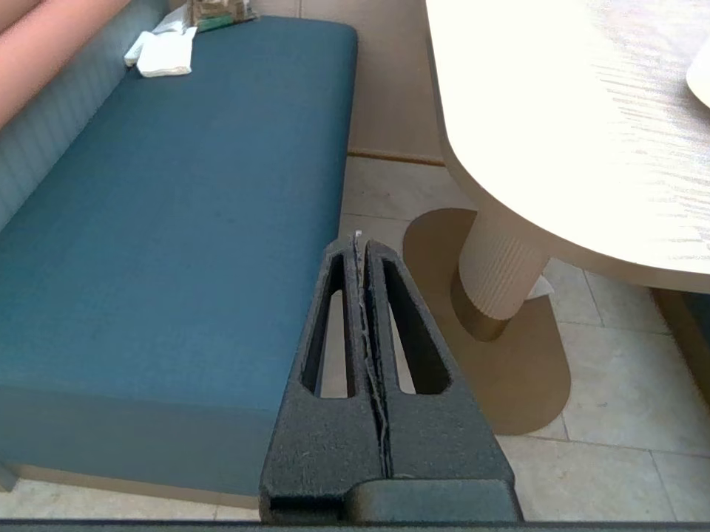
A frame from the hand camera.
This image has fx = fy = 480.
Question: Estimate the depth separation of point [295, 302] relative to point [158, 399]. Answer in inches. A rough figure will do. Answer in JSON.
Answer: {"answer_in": 5}

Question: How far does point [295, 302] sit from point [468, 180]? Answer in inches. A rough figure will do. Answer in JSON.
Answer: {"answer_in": 12}

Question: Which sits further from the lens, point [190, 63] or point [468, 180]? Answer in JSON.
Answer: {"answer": "point [190, 63]"}

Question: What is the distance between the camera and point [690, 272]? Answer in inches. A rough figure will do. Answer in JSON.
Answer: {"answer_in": 14}

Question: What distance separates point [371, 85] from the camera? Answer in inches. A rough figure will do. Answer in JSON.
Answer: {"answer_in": 59}

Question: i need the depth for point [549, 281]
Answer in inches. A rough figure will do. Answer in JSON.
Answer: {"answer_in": 53}

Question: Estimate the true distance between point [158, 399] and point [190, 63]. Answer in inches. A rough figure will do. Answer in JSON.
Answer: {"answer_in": 32}

